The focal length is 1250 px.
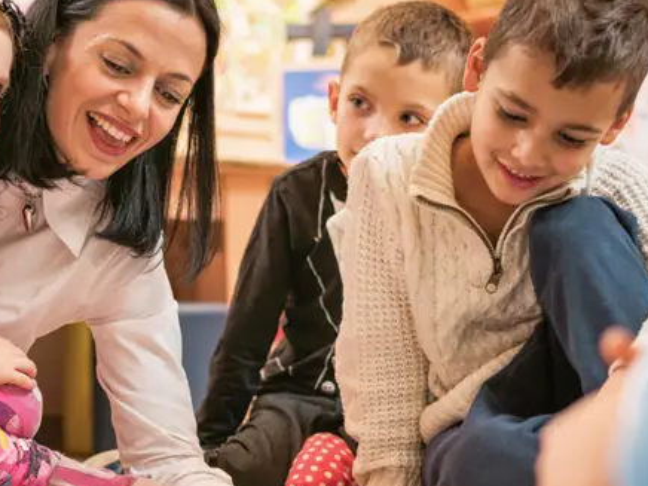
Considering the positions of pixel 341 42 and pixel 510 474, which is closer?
pixel 510 474

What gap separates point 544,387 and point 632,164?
268 millimetres

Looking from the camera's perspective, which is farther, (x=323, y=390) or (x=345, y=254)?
(x=323, y=390)

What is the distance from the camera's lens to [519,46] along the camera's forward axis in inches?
47.6

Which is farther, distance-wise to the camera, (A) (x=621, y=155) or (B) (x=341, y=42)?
(B) (x=341, y=42)

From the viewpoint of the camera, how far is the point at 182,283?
4.72ft

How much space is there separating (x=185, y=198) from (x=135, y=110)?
183 millimetres

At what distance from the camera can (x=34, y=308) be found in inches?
50.2

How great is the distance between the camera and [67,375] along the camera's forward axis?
7.93ft

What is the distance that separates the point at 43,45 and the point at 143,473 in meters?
0.44

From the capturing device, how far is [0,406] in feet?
3.76

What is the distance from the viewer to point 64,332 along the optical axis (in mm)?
2432

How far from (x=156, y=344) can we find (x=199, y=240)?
0.41 ft

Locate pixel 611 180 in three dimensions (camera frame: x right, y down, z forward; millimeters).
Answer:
(280, -61, 1259)

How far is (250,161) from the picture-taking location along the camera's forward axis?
2.86 metres

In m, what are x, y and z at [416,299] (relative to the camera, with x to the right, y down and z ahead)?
(0.09, 0.06, 1.27)

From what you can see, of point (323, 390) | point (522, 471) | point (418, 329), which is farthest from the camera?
point (323, 390)

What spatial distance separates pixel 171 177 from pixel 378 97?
46 cm

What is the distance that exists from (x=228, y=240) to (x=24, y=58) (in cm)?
155

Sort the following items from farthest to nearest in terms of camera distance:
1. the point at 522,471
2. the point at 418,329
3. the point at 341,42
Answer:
1. the point at 341,42
2. the point at 418,329
3. the point at 522,471

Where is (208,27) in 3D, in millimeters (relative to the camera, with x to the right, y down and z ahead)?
(-119, -222, 1283)

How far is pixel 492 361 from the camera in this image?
1.23m

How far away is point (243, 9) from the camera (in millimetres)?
3002
